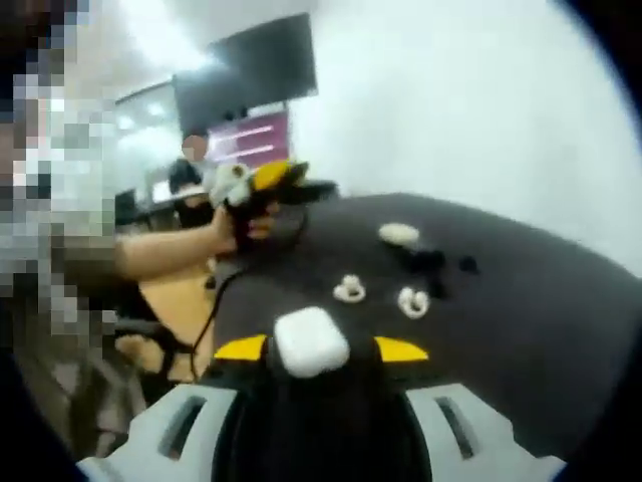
- the surface at x=323, y=130 distance from lens: 134.4cm
- camera range to the surface at x=392, y=197: 72.2cm
- the white case at x=309, y=340–the surface at x=323, y=130 distance: 149.7cm
- the white case at x=309, y=340 depth: 10.0cm
- Distance (the surface at x=428, y=252, the surface at x=234, y=330): 22.6cm
- further back: the surface at x=279, y=94 or the surface at x=429, y=298: the surface at x=279, y=94
- lens-to-surface at x=240, y=323 distance: 17.0cm
